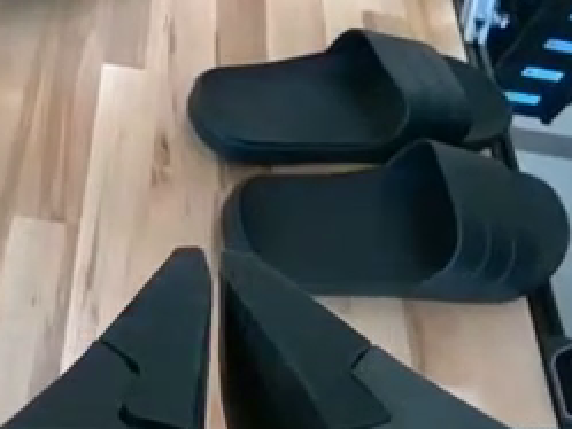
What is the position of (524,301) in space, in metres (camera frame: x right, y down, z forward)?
(0.166, 0.060, 0.571)

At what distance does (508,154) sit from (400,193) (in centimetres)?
13.9

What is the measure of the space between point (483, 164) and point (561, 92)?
42.5cm

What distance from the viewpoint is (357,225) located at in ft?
1.73

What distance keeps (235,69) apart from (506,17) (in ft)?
1.30

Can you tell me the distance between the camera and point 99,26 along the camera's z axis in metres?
0.58

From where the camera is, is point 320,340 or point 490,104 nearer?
point 320,340

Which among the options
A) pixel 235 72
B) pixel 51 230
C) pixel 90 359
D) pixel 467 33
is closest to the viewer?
pixel 90 359

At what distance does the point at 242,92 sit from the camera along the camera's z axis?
0.55 meters

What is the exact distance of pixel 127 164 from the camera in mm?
521

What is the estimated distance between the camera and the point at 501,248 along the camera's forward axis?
521mm

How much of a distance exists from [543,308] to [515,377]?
0.06 meters

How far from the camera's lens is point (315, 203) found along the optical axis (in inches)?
20.53

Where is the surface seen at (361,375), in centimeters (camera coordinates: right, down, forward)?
(0.7, 1.5, 7.1)

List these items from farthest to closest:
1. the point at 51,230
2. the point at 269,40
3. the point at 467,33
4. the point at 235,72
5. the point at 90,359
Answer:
the point at 467,33 > the point at 269,40 > the point at 235,72 > the point at 51,230 > the point at 90,359

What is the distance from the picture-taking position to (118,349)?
0.07 m

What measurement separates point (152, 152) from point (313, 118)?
122 millimetres

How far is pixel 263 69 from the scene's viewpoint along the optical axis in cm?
57.1

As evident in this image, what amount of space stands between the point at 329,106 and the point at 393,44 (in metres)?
0.07

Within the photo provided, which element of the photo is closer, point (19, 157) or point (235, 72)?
point (19, 157)

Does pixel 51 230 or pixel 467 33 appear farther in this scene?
pixel 467 33

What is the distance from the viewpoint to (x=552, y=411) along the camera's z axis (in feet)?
1.74

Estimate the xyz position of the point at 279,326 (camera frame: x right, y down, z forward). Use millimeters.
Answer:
(-1, 12, 81)
